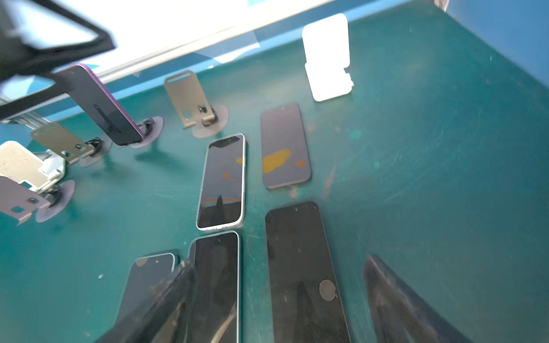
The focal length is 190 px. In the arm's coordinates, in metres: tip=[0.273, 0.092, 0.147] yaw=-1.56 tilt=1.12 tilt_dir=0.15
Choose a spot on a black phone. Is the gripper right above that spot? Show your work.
Black phone: at (296, 246)
Spot straight below the gripper: (310, 288)
Offset right in the picture ≈ -0.011 m
Offset up in the picture ≈ 0.038 m
Picture right, in the arm's axes = (cos(yaw), sin(yaw)) = (cos(-1.56), sin(-1.56)) = (0.011, -1.000)
Picture up, in the arm's axes = (-sin(yaw), cos(yaw)) = (1.000, 0.011)
Move = offset right × picture right + offset up × picture up = -0.011 × (0.011, -1.000) + 0.038 × (1.000, 0.011) = (0.038, 0.011) m
New position = tip + move = (0.273, 0.092) + (0.038, 0.011) = (0.311, 0.103) m
Length of the move = √(0.038² + 0.011²) = 0.040 m
Lined up (within 0.02 m)? 0.040 ≥ 0.02, so no
